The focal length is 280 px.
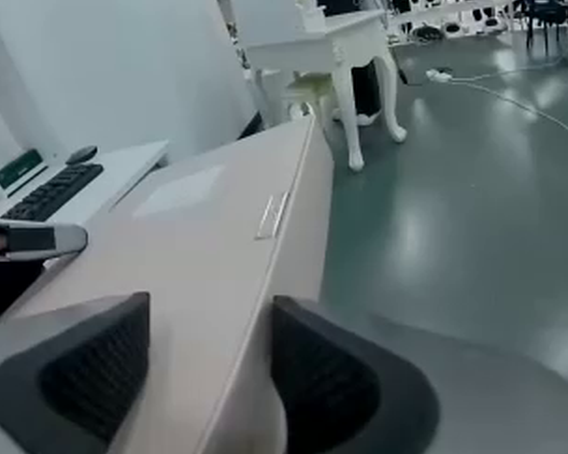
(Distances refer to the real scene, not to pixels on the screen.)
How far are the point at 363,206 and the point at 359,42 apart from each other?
2.589 ft

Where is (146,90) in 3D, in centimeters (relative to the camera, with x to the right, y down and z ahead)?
(-58.6, -58.5, 102.5)

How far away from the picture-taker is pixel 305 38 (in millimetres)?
1165

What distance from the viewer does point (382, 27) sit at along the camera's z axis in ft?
4.03

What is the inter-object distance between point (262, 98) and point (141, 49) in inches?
48.38

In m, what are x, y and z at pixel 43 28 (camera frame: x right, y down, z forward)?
(-0.648, -0.528, 0.464)

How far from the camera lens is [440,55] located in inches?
104.23

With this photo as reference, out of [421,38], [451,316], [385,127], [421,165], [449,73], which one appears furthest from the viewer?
[421,38]

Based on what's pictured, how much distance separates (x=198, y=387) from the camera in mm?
103

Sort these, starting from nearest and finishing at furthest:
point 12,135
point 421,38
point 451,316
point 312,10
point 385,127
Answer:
point 12,135, point 451,316, point 312,10, point 385,127, point 421,38

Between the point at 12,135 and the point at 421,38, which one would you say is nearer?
the point at 12,135

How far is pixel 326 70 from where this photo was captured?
50.30 inches

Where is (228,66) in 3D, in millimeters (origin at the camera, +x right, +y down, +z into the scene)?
(-380, -1209, 1875)

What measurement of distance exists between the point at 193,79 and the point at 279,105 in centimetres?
84.5

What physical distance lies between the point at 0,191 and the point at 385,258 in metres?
1.31

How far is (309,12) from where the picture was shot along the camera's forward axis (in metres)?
1.09

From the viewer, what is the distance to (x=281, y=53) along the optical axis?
1448 millimetres

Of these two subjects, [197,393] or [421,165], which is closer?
[197,393]

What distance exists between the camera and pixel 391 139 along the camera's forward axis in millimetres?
1697

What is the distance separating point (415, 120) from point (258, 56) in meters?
1.14

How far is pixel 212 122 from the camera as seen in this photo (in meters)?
1.63

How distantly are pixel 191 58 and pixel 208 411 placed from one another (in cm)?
177.2

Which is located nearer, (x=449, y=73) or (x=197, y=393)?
(x=197, y=393)
